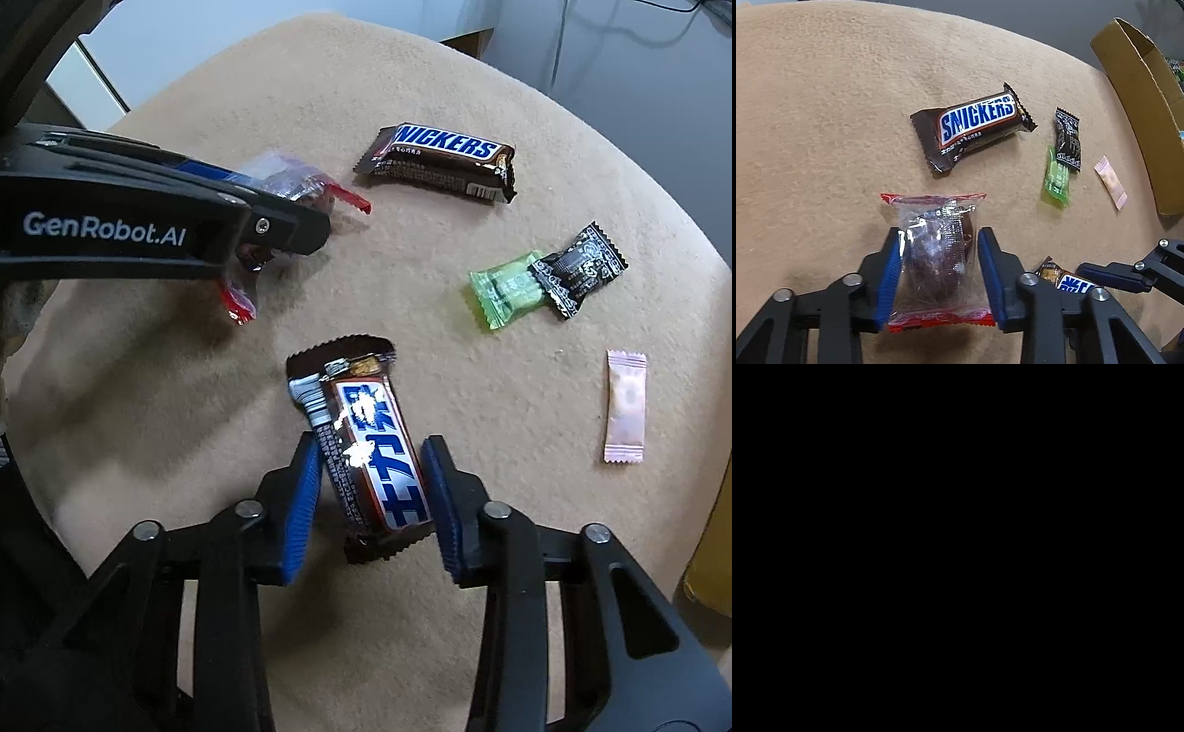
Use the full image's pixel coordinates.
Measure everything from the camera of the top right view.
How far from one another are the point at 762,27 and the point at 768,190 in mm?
152

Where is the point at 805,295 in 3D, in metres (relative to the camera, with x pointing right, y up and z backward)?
(-0.055, -0.042, -0.067)

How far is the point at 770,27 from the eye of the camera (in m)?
0.125

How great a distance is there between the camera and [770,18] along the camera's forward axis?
0.126 meters

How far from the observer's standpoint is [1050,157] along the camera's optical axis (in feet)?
0.567

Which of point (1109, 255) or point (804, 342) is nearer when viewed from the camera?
point (804, 342)

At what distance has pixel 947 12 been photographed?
21.32 inches

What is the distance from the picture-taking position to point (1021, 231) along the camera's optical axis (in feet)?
0.498

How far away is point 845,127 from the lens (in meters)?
0.131

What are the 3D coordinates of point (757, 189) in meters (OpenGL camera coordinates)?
(-0.116, -0.006, -0.103)

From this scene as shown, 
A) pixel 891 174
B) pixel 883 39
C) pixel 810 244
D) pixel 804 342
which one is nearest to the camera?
pixel 804 342

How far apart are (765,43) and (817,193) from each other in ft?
0.459

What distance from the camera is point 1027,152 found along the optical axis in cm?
16.9

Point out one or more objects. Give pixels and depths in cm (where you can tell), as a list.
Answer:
- cloth-covered table (790, 107): 12.1 cm
- pink sachet (1112, 182): 19.2 cm
- clear red-edged snack packet (937, 256)
- black candy (1068, 139): 17.7 cm
- shallow cardboard box (1143, 107): 21.4 cm
- green candy (1055, 180): 16.6 cm

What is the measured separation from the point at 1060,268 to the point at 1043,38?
710mm

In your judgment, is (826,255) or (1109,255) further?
(1109,255)

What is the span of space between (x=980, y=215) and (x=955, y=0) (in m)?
0.611

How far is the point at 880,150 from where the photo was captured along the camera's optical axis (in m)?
0.134
